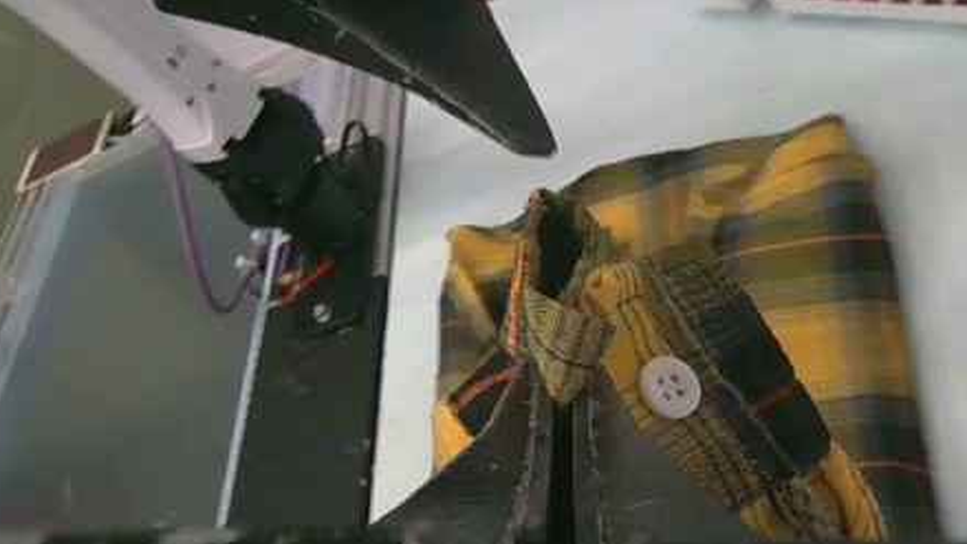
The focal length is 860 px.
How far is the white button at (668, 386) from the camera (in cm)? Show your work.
Actual size ≈ 1.2 cm
Endpoints: (646, 364), (693, 411)
Size in pixels = √((693 - 646)² + (411 - 364)²) = 66 px
Depth = focal length × actual size / size in pixels = 860 × 1.2 / 66 = 15.6 cm
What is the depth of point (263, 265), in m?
0.77
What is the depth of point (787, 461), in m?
0.15
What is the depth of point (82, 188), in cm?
99.6
